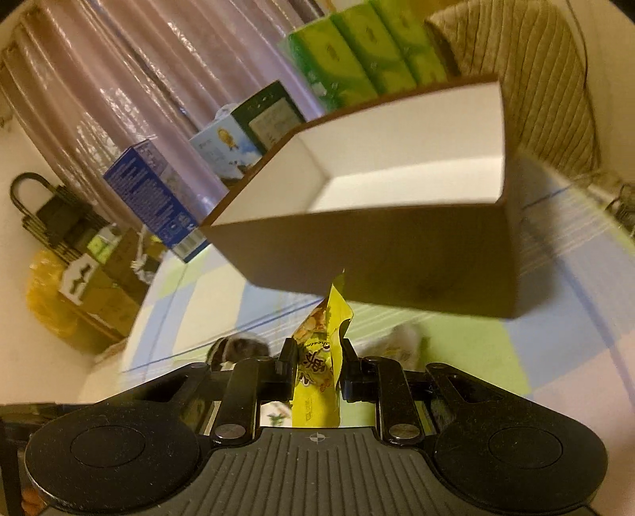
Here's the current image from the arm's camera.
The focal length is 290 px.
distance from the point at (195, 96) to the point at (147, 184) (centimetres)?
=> 102.4cm
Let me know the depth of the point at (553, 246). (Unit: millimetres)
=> 206mm
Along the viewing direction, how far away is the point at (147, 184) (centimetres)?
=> 50.5cm
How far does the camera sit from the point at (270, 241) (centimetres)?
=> 28.0cm
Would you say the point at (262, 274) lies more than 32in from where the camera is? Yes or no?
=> no
